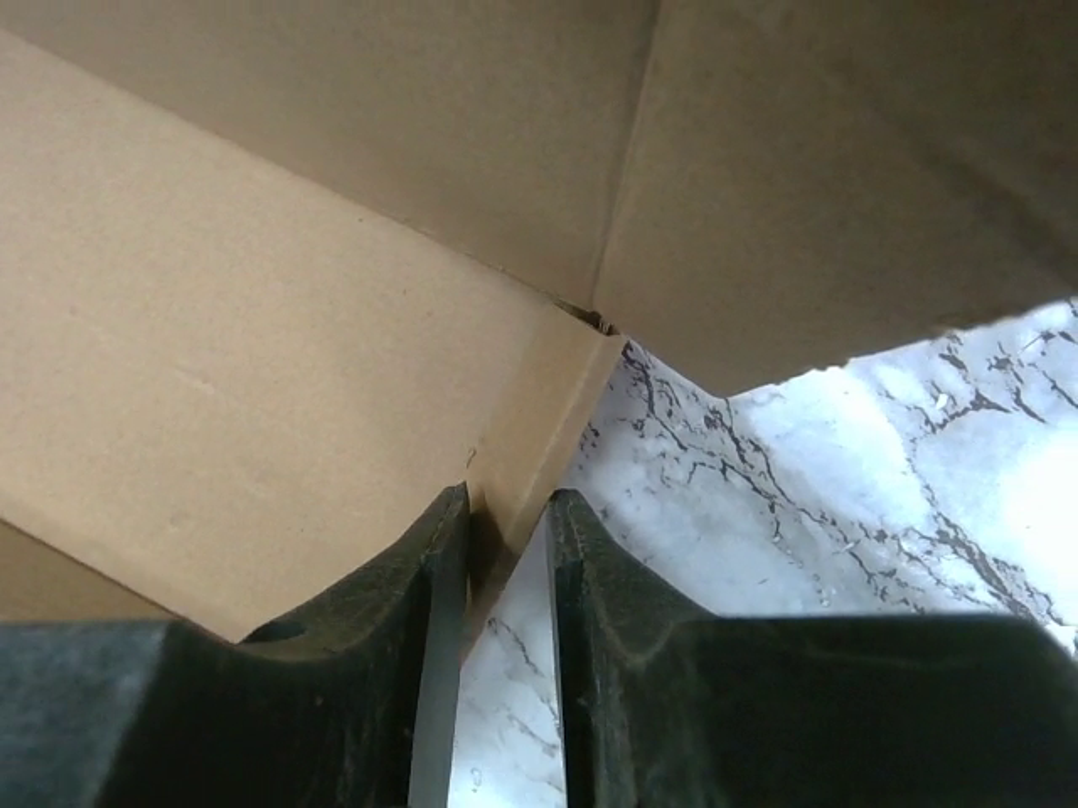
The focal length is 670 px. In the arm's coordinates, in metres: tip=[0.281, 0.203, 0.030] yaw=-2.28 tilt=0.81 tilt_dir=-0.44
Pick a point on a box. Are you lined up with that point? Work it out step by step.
Box: at (312, 236)
Where the gripper would land if it went straight down: (511, 488)
Error right in the picture ≈ -0.054 m
Error up in the picture ≈ 0.059 m
Picture right, in the arm's axes = (cos(yaw), sin(yaw)) = (cos(-2.28), sin(-2.28)) = (-0.651, -0.759)
Picture up, in the arm's axes = (-sin(yaw), cos(yaw)) = (0.759, -0.651)
Move = error right * picture right + error up * picture up = -0.054 * (-0.651, -0.759) + 0.059 * (0.759, -0.651) = (0.080, 0.003) m
Goal = tip + move = (0.281, 0.203) + (0.080, 0.003) = (0.361, 0.206) m
Distance to move = sqrt(0.080^2 + 0.003^2) = 0.080 m
Lined up (within 0.02 m)? 0.080 >= 0.02, so no
